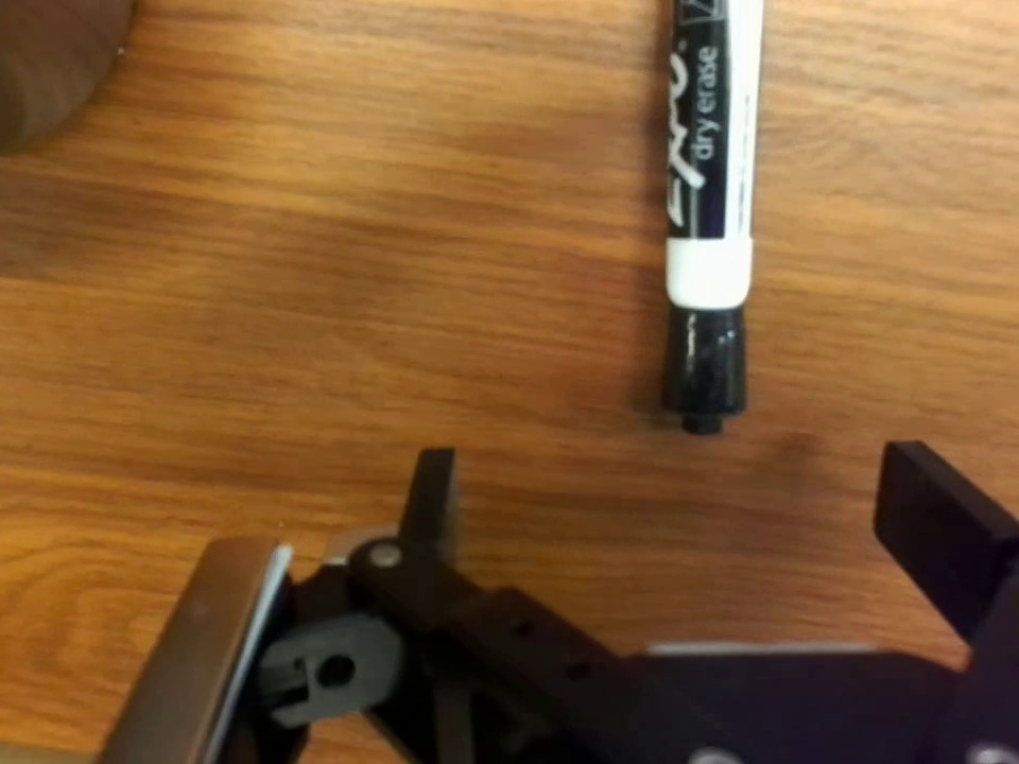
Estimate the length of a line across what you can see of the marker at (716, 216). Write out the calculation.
True span ≈ 1.8 cm
Edges: (666, 214), (752, 218)
Span in pixels = √((752 − 666)² + (218 − 214)²) = 86 px
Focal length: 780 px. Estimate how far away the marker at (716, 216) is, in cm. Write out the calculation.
Distance = focal length × true span ÷ span in pixels = 780 × 1.8 ÷ 86 = 16.3 cm
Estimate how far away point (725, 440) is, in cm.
18.8
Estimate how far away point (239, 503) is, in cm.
19.6
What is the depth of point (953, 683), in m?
0.092
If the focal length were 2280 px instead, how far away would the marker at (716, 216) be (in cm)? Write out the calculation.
Distance = focal length × true span ÷ span in pixels = 2280 × 1.8 ÷ 86 = 47.7 cm
